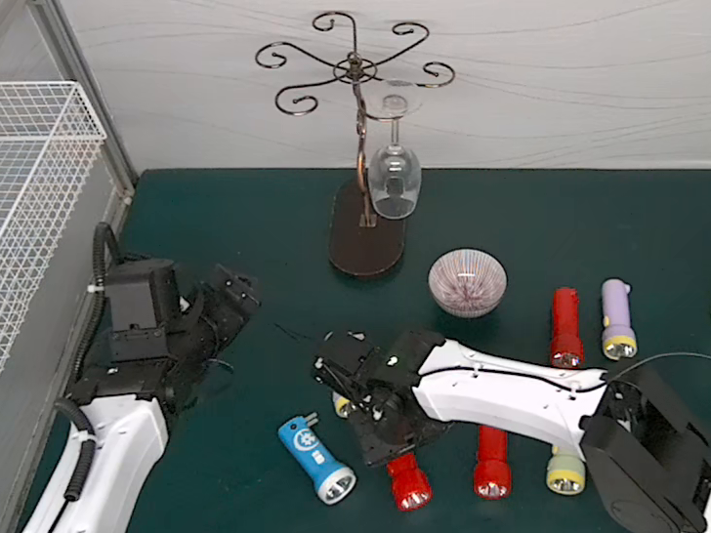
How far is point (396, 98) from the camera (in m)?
0.85
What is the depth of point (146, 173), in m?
1.26
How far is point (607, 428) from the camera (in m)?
0.54
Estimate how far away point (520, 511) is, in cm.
88.6
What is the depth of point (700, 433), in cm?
59.4
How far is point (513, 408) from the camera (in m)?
0.60
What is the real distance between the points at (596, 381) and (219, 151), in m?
0.85
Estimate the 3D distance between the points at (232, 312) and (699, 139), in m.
0.84
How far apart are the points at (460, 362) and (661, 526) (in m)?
0.21
